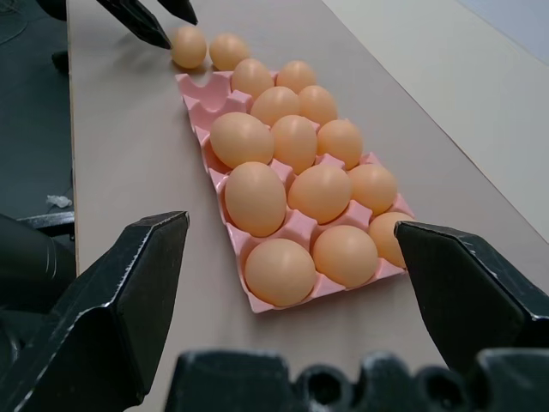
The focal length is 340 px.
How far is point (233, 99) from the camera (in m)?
0.29
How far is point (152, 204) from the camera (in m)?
0.25
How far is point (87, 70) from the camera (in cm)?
33.9
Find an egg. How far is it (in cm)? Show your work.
Pixel: (279, 268)
Edges: (249, 256), (312, 288)
Apparent span = sqrt((312 - 249)^2 + (288 - 256)^2) = 71 px
True span: about 4.0 cm
Depth = focal length * true span / apparent span = 340 * 4.0 / 71 = 19.2 cm
